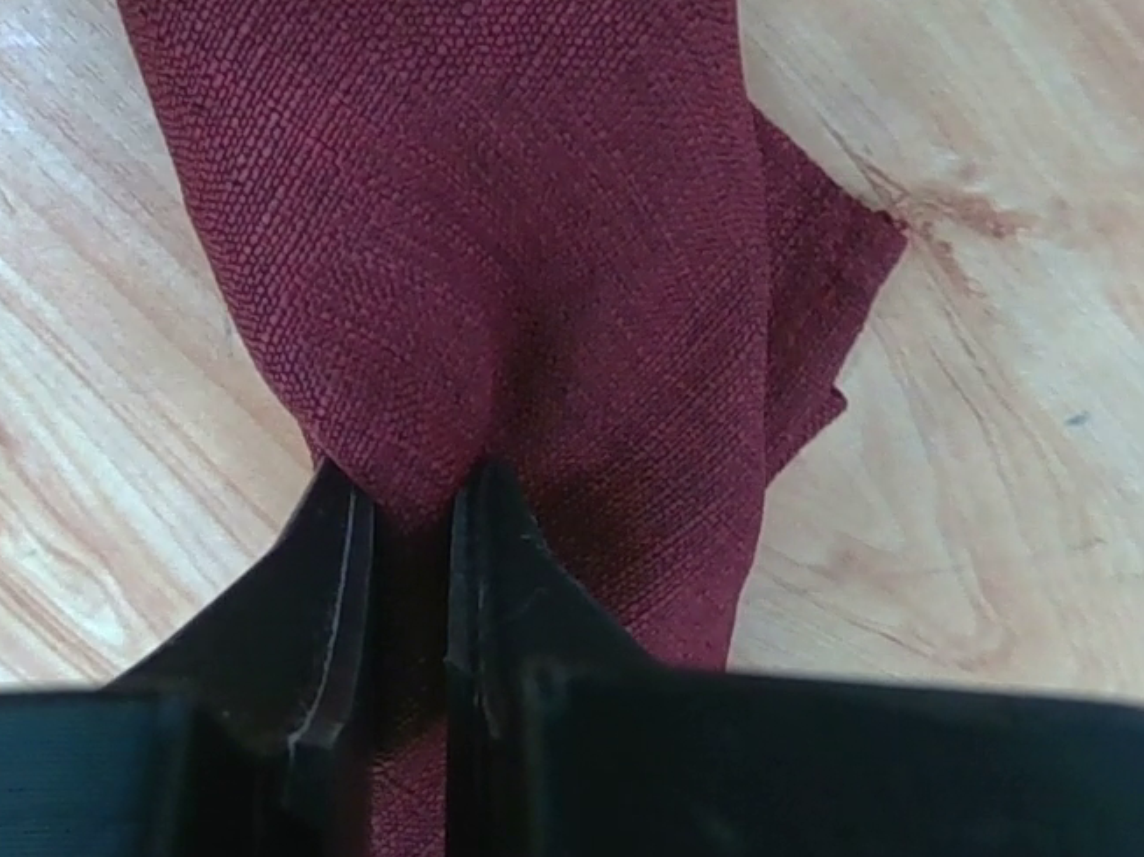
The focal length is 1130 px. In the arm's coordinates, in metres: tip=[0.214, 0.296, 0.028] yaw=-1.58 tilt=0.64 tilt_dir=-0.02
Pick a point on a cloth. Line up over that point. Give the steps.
Cloth: pixel (550, 269)
Spot straight below the gripper: (404, 448)
Gap right in the image ≈ 0.018 m
Gap up in the image ≈ 0.031 m
Image right, in the arm's axes = (cos(yaw), sin(yaw)) = (cos(-1.58), sin(-1.58)) = (-0.009, -1.000)
Image up, in the arm's axes = (-sin(yaw), cos(yaw)) = (1.000, -0.009)
Move = gap right × image right + gap up × image up = 0.018 × (-0.009, -1.000) + 0.031 × (1.000, -0.009) = (0.031, -0.018) m
Target = tip + move = (0.214, 0.296) + (0.031, -0.018) = (0.245, 0.278) m
Length of the move = √(0.031² + (-0.018)²) = 0.036 m
Lined up to begin with (within 0.02 m)? 0.036 ≥ 0.02, so no
